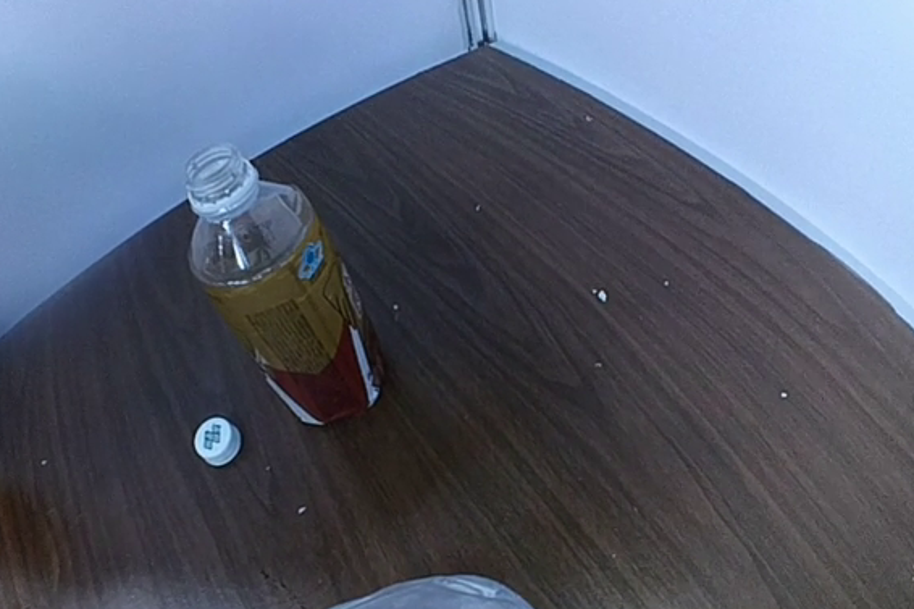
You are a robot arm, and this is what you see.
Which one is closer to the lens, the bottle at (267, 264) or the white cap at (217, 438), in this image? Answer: The bottle is closer.
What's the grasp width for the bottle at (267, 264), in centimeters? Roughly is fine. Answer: Something like 6 centimeters.
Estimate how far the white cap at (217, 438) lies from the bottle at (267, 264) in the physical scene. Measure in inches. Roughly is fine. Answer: Looks like 6 inches.
